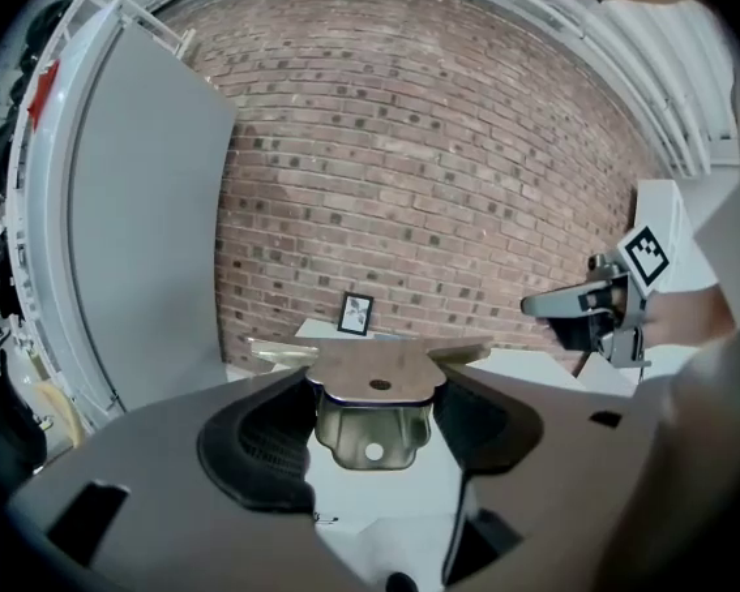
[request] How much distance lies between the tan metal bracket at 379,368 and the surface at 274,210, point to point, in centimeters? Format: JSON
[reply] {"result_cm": 73.8}
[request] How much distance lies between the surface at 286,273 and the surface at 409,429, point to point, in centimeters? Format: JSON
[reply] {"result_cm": 74.3}
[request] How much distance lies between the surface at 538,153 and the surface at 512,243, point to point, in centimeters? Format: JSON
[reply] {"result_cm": 42.2}
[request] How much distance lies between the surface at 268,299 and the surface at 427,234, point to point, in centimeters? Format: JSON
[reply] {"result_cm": 67.4}
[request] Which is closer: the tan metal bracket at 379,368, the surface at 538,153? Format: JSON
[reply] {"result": "tan metal bracket at 379,368"}
